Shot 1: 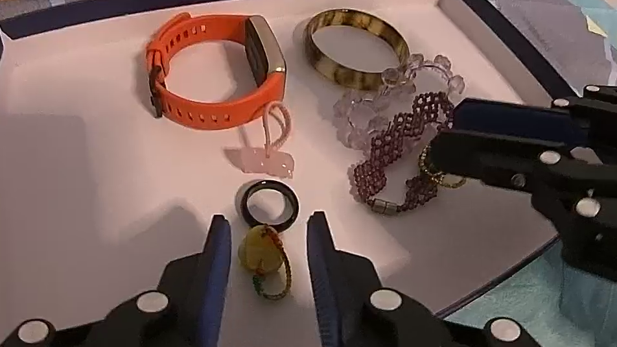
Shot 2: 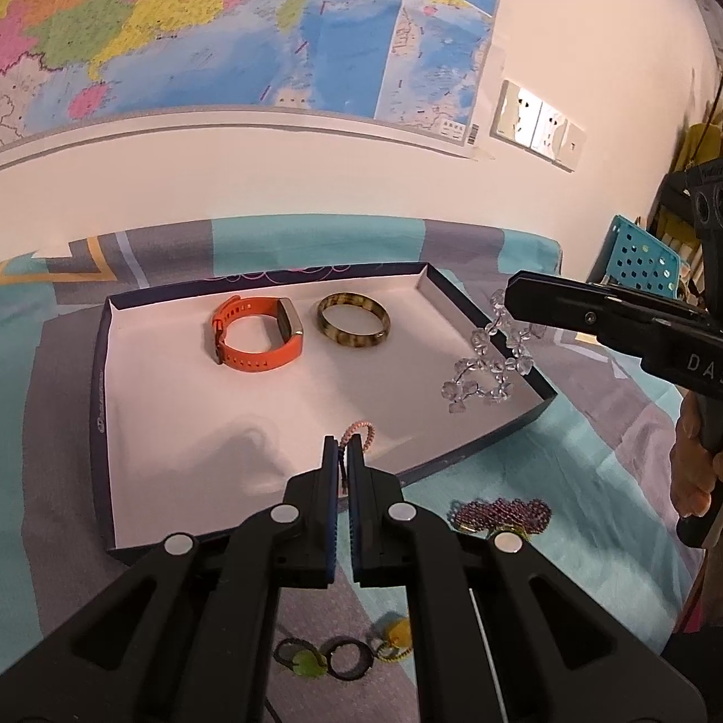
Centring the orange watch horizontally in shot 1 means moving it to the right.
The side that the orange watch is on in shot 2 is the left.
